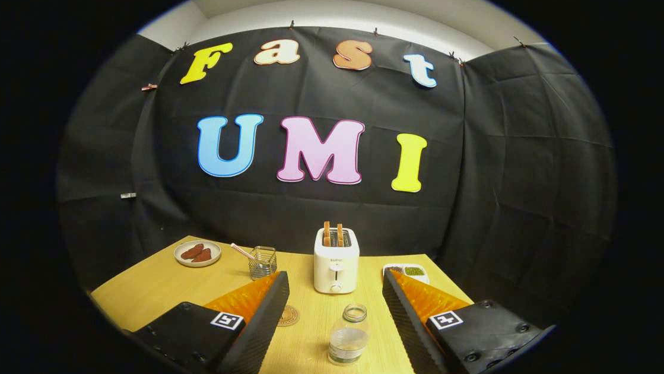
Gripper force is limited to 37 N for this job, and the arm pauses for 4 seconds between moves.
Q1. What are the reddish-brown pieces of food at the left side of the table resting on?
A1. A round, light-coloured plate

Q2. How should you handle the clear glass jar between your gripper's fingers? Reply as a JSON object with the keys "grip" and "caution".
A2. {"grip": "close gently around the sides", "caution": "glass can slip or break, so avoid squeezing hard"}

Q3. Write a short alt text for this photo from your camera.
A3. A robot gripper faces a wooden table with a toaster, jars and food, in front of a black curtain decorated with colourful letters.

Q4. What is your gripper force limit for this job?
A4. 37 N

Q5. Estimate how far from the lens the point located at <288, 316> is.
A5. roughly 36.9 centimetres

